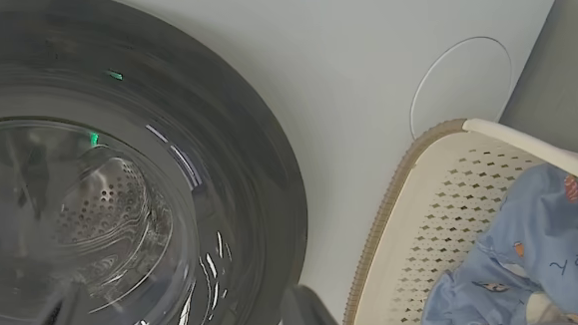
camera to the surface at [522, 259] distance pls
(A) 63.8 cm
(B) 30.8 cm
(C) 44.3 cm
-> C
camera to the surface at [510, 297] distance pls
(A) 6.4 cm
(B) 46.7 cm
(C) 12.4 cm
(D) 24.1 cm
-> B
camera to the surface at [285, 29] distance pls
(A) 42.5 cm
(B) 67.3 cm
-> A
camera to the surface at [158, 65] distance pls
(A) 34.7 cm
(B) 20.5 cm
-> A
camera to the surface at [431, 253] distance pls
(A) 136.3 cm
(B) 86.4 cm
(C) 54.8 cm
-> C
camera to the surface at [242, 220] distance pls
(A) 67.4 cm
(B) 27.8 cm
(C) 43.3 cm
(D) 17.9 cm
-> C
